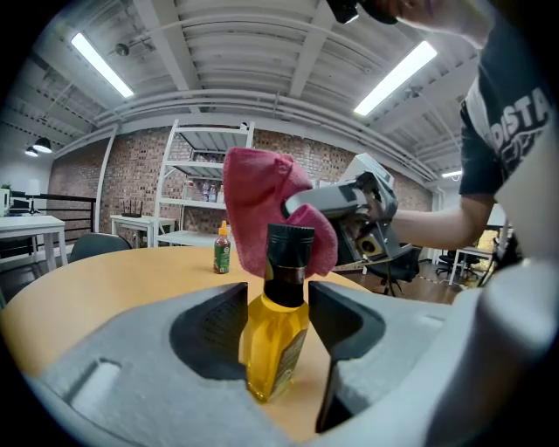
Query: How do the cloth and pixel (311, 151) compare, which is closer to the camera?
Result: cloth
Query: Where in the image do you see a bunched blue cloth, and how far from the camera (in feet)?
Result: no bunched blue cloth in this image
Query: Which is closest to the camera between pixel (357, 129) and the black cap?
Result: black cap
